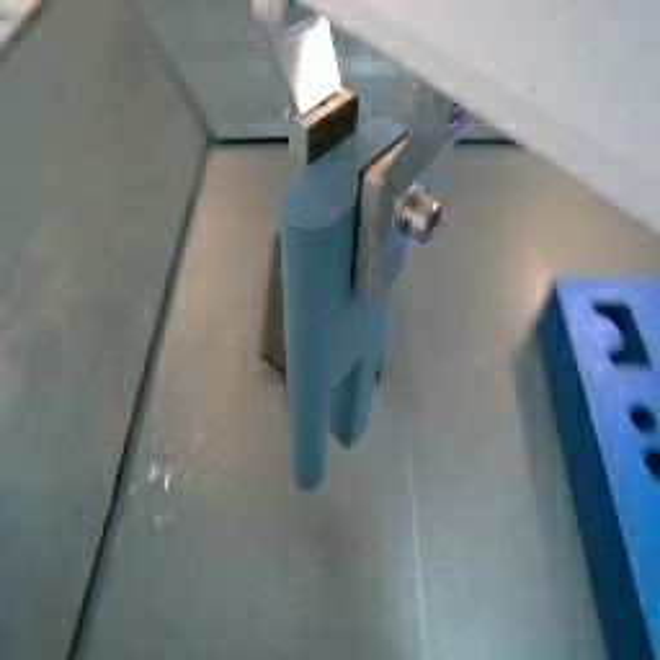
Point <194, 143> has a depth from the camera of 547 millimetres.
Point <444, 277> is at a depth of 435 millimetres.
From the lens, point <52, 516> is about 300 millimetres away.
